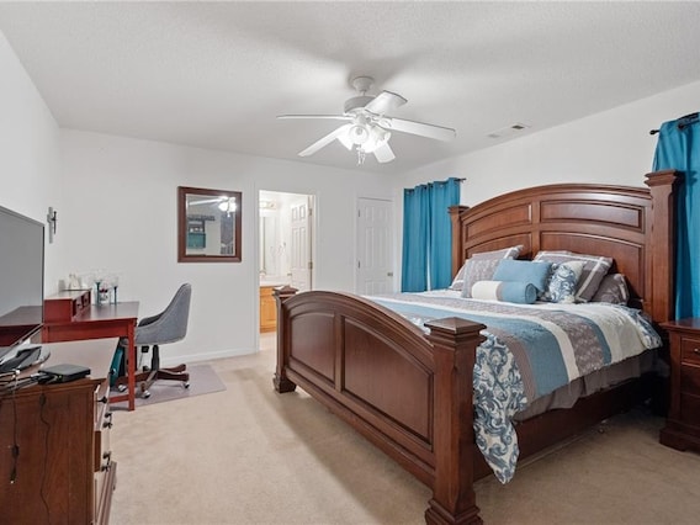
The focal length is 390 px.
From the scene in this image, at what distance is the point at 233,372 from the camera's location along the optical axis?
3.96 meters

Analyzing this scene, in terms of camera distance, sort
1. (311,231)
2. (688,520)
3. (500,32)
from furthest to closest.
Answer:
(311,231) > (500,32) > (688,520)

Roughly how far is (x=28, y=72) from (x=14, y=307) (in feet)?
6.53

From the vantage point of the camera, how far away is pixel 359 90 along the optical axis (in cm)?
277

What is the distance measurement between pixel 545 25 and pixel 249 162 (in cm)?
349

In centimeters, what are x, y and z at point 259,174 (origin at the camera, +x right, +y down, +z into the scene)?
(-111, -108, 478)

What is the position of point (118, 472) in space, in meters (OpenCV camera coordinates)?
(-1.27, 1.16, 2.15)

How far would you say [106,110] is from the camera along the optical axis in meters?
3.30

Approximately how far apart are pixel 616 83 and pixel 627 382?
6.93 ft

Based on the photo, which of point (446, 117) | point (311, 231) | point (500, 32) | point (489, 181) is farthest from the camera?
point (311, 231)

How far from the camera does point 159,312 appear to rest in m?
4.26

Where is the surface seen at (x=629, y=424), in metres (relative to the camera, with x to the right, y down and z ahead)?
(1.95, 1.13, 2.68)

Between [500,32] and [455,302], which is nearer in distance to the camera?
[500,32]

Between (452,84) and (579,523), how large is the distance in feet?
8.78

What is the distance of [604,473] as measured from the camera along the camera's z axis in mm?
2082

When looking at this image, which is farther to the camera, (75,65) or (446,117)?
(446,117)

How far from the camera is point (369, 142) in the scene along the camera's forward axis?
268 cm

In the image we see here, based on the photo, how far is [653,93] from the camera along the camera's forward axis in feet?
9.64

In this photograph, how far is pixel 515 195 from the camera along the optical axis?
392cm

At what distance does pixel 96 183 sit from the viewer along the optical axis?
3940 mm

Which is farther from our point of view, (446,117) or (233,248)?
(233,248)

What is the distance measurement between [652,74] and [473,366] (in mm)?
2521

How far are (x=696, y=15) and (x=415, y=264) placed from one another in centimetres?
364
